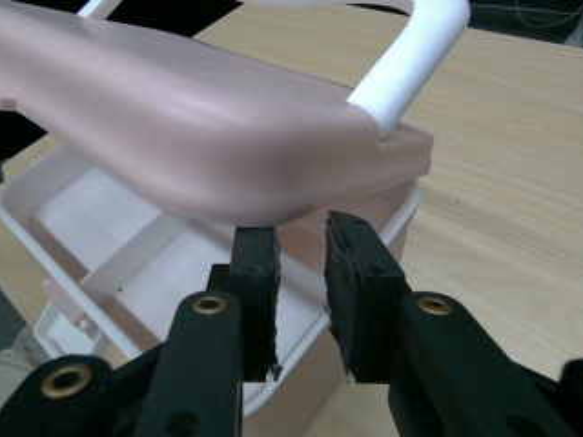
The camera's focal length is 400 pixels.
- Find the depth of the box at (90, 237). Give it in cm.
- 23.5 cm
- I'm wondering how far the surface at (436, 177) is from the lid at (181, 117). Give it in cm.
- 32.8 cm
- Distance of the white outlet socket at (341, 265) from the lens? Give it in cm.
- No white outlet socket visible
